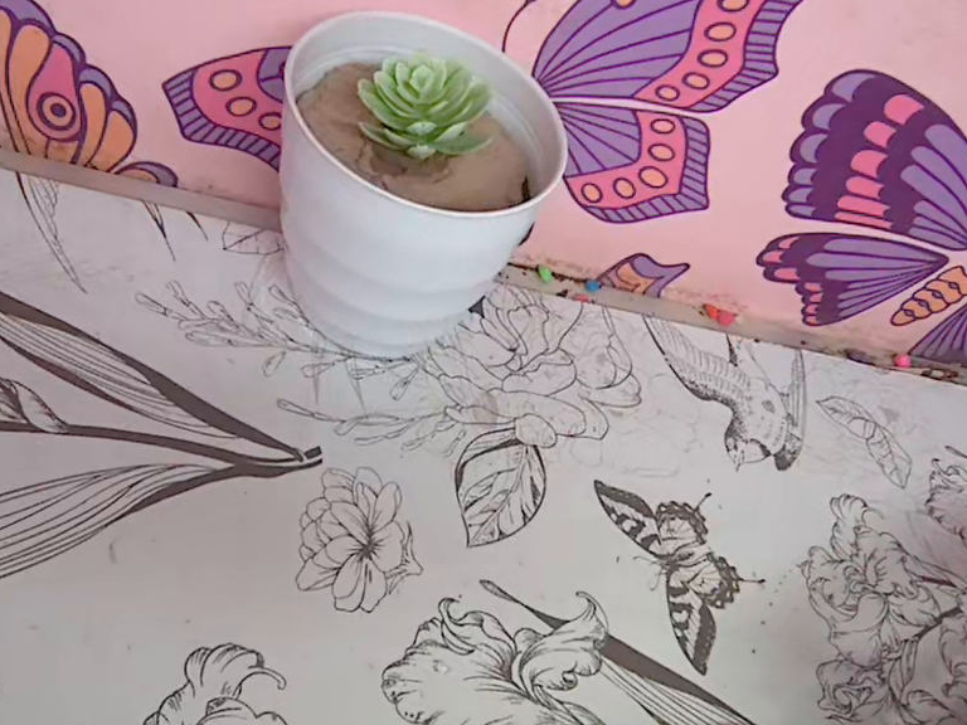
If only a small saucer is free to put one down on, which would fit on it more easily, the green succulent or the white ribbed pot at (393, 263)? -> The green succulent
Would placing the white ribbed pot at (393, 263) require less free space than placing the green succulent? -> No
